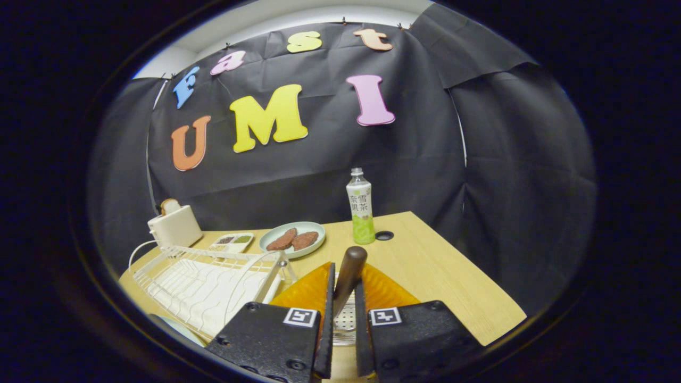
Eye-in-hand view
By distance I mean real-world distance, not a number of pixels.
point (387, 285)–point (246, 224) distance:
78 cm
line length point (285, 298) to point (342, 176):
63 cm
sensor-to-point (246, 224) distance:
69 cm
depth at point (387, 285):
10 cm
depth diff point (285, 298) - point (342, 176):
-60 cm
